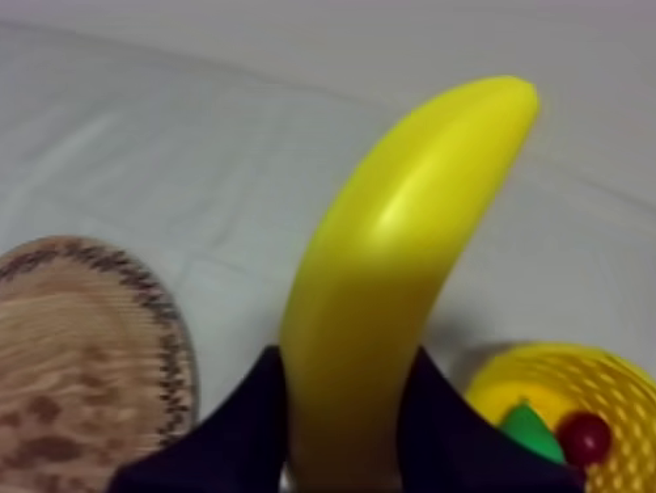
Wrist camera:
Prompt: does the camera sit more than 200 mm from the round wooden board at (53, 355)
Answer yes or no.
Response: Yes

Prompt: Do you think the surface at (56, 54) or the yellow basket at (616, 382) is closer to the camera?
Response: The yellow basket at (616, 382)

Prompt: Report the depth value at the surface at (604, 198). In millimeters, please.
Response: 462 mm

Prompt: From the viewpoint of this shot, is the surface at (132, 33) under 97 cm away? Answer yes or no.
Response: Yes

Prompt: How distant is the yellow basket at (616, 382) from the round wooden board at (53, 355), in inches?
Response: 18.9 in

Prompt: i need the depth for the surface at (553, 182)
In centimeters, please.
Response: 46.9 cm

